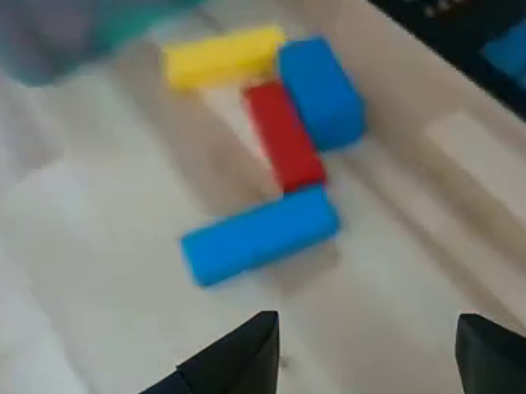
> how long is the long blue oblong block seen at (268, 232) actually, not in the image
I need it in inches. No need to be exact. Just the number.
3
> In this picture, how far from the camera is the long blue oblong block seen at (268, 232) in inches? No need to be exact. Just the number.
9
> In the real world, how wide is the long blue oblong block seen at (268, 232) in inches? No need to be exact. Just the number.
1
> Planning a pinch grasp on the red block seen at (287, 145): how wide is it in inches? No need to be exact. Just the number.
1
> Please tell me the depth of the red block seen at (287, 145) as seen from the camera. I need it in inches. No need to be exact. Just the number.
10
